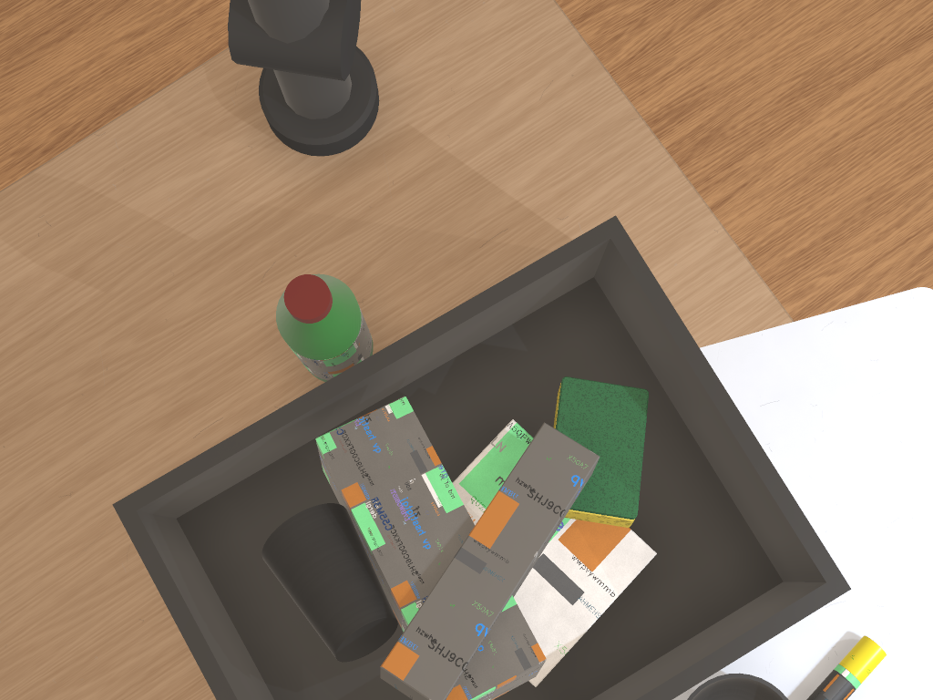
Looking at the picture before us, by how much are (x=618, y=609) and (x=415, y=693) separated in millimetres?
218

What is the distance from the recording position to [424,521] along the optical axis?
2.733 ft

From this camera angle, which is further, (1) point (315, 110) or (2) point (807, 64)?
(2) point (807, 64)

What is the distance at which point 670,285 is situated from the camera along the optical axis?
1.00 meters

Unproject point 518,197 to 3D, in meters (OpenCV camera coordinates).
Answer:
(0.042, -0.123, 1.010)

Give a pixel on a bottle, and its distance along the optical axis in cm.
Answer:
(323, 324), 83.0 cm

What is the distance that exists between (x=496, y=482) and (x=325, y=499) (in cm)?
14.2

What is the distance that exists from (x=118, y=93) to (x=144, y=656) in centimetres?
107.6

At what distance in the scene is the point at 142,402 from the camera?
981 millimetres

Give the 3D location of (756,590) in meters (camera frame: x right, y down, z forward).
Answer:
(0.220, 0.182, 0.951)

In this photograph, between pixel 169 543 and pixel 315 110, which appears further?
pixel 315 110

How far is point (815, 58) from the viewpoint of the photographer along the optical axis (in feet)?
5.93

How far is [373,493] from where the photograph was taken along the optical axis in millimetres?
839

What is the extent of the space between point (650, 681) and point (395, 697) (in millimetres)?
197

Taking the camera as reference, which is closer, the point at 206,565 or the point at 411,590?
the point at 411,590

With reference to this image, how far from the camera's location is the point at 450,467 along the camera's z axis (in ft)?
3.17

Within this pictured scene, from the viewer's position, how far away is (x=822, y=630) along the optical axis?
3.111 ft

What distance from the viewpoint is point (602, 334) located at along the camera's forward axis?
98.6 centimetres
